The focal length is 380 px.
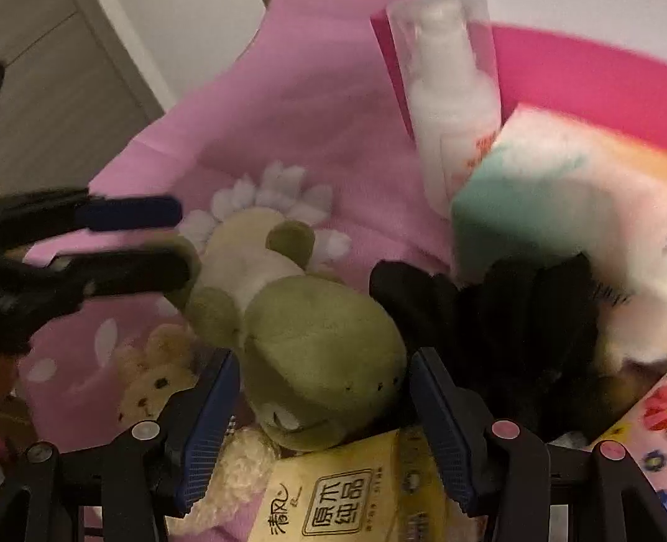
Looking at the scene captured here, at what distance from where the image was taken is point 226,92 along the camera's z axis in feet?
1.263

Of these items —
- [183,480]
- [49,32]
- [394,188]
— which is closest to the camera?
[183,480]

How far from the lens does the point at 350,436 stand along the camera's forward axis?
12.0 cm

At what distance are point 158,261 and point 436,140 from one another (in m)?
0.128

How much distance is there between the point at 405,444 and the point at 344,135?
221 mm

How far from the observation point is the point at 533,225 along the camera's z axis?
0.120 meters

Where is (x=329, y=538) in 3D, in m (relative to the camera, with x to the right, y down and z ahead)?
(-0.001, 0.081, 0.096)

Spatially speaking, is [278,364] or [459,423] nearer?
[459,423]

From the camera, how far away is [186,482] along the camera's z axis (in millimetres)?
65

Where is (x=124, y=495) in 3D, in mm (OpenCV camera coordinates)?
(-37, 41, 53)

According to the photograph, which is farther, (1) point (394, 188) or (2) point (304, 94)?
(2) point (304, 94)

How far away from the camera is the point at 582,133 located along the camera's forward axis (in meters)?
0.135

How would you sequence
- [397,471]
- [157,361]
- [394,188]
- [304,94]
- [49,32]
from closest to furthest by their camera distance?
[397,471] < [157,361] < [394,188] < [304,94] < [49,32]

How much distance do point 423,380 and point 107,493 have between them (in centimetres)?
8.1

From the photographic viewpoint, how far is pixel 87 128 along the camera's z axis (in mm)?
1064

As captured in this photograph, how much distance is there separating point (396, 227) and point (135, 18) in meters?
1.280

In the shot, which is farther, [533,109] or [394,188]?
[394,188]

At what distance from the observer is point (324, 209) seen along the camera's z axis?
8.96 inches

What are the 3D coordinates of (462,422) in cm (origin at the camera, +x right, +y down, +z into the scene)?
(2.9, 3.4, 7.8)

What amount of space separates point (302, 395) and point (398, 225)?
0.402 feet

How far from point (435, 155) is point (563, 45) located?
3.21 inches

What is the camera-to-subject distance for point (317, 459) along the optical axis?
0.402 feet

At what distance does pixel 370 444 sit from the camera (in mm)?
115
